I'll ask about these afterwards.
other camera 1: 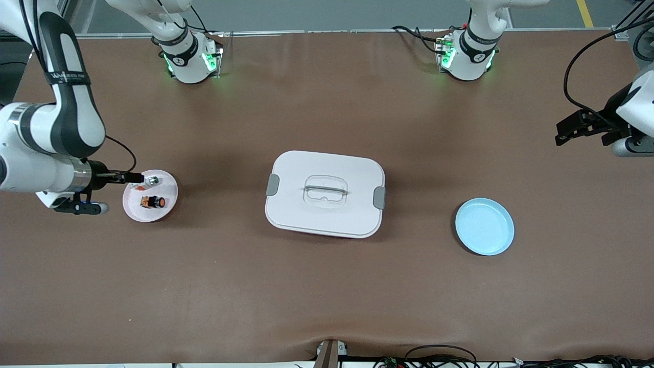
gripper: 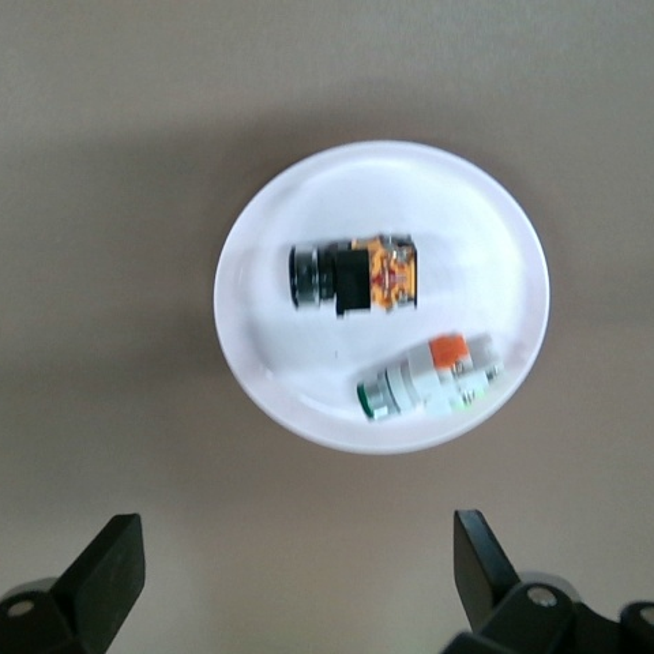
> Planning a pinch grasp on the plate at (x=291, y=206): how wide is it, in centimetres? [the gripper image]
18.6 cm
